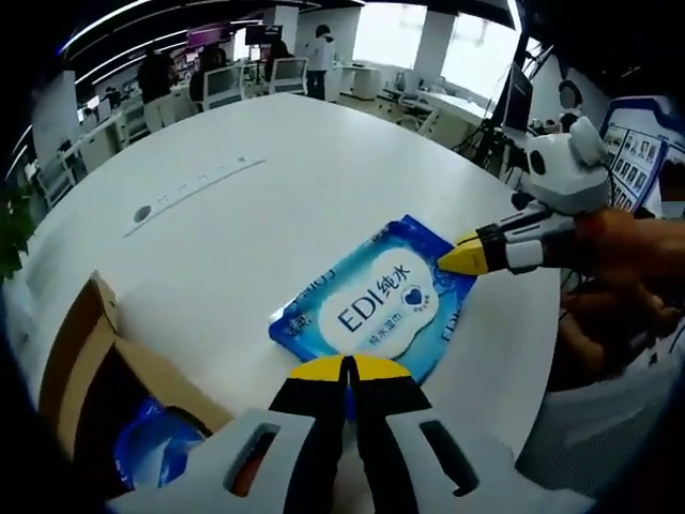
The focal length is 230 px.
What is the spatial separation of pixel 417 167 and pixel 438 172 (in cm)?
4.7

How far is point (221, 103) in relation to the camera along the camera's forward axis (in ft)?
5.587

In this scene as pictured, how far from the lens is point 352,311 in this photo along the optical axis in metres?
0.174

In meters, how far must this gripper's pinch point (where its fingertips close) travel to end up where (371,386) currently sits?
0.050

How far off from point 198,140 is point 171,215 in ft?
1.028

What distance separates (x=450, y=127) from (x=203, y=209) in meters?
2.361

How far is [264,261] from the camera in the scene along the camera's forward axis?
0.233m

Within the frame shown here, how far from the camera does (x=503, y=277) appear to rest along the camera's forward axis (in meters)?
0.265

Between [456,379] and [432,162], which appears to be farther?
[432,162]

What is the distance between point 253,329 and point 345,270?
10.1cm

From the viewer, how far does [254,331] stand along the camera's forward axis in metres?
0.184

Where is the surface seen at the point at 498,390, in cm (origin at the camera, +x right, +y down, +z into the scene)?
(15.3, 14.0, 16.6)

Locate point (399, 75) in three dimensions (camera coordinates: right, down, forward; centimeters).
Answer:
(89.7, -326.9, 308.9)

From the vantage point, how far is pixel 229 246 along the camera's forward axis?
0.239 m

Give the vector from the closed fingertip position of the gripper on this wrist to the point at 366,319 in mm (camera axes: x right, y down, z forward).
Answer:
(15, 0, 46)

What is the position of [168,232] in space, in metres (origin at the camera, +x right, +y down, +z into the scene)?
(-0.252, -0.031, 0.237)

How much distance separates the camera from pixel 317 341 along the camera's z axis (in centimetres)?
15.9

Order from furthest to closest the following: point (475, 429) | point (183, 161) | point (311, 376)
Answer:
point (183, 161)
point (475, 429)
point (311, 376)

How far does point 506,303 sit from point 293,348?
258mm

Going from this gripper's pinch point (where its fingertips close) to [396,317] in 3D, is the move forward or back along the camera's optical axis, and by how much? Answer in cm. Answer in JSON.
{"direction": "forward", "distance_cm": 4.9}

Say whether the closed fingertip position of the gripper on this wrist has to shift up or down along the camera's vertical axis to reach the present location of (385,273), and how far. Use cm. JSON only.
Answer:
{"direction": "up", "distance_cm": 3.4}

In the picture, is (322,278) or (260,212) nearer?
(322,278)

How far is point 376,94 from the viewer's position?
370.4 cm

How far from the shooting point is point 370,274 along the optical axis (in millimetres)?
195

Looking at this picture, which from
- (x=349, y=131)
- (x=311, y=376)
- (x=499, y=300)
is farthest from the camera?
(x=349, y=131)

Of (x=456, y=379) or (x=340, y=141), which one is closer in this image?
(x=456, y=379)

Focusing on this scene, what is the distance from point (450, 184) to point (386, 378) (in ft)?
1.365
